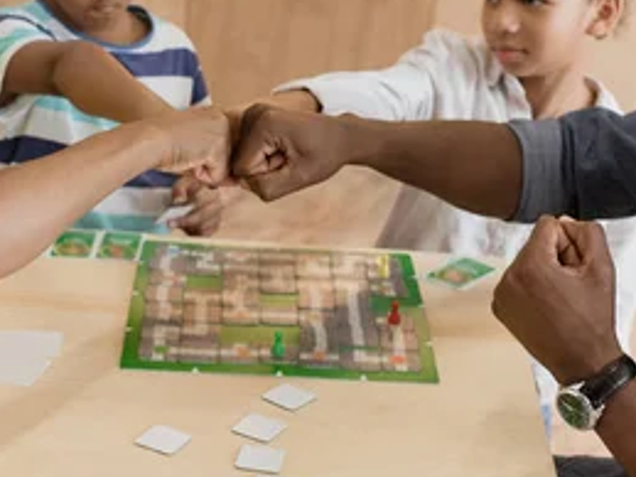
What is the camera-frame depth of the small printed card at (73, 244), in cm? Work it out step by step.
Opposite edges: (52, 245), (95, 246)
Physical size across the view ≈ 5.2 cm
Size in the image = √((95 - 52)² + (246 - 245)²) = 43 px
Focal length ≈ 1420 px
Depth = focal length · physical size / size in the image = 1420 · 5.2 / 43 = 171.7 cm
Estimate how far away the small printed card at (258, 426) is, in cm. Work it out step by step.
Opposite edges: (237, 421), (279, 433)
Physical size across the view ≈ 4.2 cm
Size in the image = √((279 - 237)² + (433 - 421)²) = 44 px
Depth = focal length · physical size / size in the image = 1420 · 4.2 / 44 = 135.5 cm
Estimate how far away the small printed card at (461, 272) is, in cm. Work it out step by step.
Opposite edges: (427, 276), (495, 268)
Physical size across the view ≈ 8.2 cm
Size in the image = √((495 - 427)² + (276 - 268)²) = 68 px
Depth = focal length · physical size / size in the image = 1420 · 8.2 / 68 = 171.2 cm
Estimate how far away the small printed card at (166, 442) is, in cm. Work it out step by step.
Opposite edges: (135, 443), (191, 437)
Physical size across the view ≈ 5.2 cm
Size in the image = √((191 - 135)² + (443 - 437)²) = 56 px
Depth = focal length · physical size / size in the image = 1420 · 5.2 / 56 = 131.9 cm
